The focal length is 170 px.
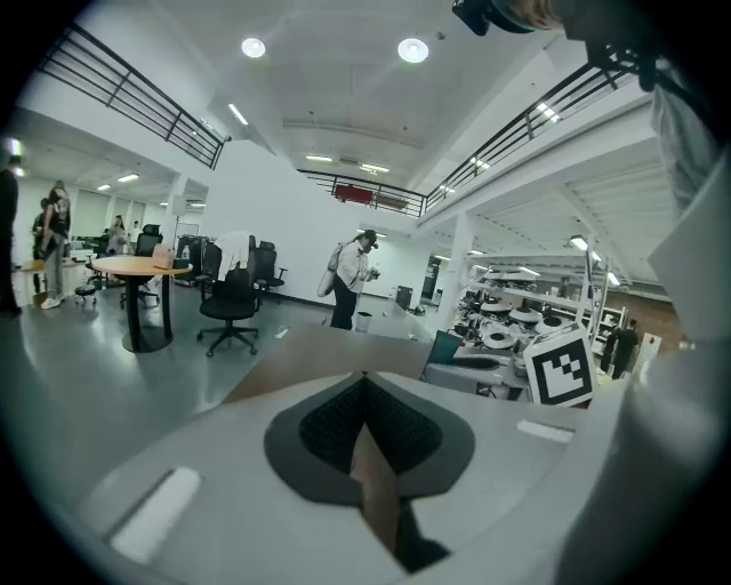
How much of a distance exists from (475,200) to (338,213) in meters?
2.601

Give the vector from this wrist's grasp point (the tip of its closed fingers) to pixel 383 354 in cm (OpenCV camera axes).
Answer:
(5.4, 15.8, 43.8)

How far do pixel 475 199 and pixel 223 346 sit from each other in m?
3.878

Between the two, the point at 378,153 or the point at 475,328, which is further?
the point at 378,153

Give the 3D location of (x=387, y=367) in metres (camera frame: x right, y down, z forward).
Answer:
(0.067, 0.221, 0.471)

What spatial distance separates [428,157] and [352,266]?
5.761 meters

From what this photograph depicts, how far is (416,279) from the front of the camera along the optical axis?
616.7 centimetres

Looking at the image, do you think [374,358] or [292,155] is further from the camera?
[292,155]

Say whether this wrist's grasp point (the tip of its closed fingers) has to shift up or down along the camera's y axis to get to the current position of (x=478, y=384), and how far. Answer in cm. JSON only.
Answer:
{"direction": "down", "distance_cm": 4.7}

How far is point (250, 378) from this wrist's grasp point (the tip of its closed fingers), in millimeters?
325

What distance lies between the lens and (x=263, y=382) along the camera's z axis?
0.296m

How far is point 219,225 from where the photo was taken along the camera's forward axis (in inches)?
121.07

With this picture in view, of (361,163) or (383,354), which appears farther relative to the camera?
(361,163)

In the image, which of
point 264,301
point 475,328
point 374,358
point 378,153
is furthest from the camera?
point 378,153

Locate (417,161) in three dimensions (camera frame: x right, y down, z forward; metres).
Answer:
(2.150, -5.242, 5.886)

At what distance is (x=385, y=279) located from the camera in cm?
611.9

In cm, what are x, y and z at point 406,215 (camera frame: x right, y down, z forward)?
(131.0, -237.9, 510.4)

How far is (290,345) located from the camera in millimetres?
469

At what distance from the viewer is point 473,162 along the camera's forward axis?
103.11 inches

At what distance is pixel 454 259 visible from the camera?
2783 millimetres

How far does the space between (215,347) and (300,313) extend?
1.661 meters

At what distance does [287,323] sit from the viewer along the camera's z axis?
94.77 inches

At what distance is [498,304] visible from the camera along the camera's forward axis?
1890mm

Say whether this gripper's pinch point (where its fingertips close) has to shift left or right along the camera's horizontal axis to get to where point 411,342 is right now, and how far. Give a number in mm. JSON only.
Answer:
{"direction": "right", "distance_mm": 193}

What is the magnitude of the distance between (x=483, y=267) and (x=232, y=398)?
3.528m

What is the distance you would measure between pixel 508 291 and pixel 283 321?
300.4cm

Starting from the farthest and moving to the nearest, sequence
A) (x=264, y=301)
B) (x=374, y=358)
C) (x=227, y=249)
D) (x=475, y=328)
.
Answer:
(x=264, y=301)
(x=475, y=328)
(x=227, y=249)
(x=374, y=358)
